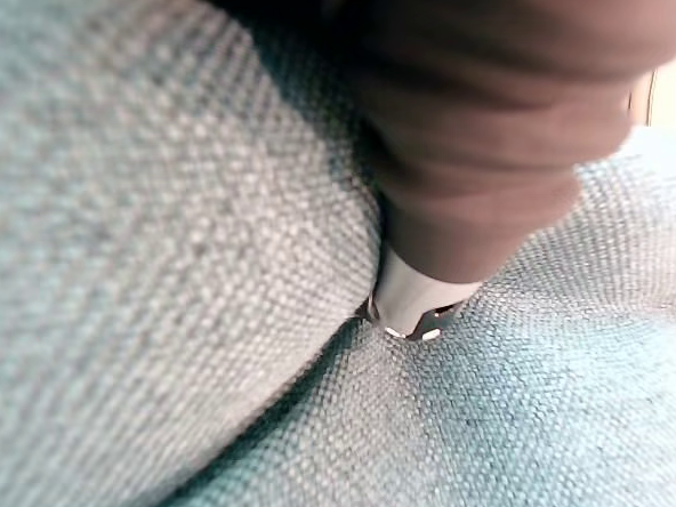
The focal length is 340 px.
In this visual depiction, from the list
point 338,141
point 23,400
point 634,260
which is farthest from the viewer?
point 634,260

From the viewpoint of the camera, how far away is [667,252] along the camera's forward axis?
0.09 meters

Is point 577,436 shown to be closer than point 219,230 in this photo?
No

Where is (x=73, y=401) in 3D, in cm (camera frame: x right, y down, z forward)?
(-3.5, 2.0, 4.6)

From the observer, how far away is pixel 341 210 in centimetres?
6.8

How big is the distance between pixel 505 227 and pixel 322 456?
0.206 ft

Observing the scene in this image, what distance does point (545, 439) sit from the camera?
0.08 m

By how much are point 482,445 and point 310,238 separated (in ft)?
0.22

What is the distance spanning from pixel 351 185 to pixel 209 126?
28mm

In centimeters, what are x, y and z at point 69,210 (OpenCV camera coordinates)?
(-3.2, -0.5, 4.2)

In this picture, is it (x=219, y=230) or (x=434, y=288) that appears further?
(x=434, y=288)

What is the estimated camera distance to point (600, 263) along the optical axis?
9.0 centimetres

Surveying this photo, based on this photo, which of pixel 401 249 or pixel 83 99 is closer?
pixel 83 99

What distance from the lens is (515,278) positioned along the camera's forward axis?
95mm

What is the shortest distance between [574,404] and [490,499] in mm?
32

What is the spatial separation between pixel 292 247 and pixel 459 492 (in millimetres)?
71

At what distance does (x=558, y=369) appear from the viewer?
0.09 metres

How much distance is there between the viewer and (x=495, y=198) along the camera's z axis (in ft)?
0.20

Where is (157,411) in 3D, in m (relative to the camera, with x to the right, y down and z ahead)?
(-0.028, 0.025, 0.054)

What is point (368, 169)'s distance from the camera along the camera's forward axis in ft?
0.23

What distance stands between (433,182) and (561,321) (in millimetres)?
64

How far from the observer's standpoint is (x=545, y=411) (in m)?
0.09

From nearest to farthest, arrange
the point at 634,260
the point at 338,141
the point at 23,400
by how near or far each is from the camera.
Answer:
the point at 23,400 → the point at 338,141 → the point at 634,260
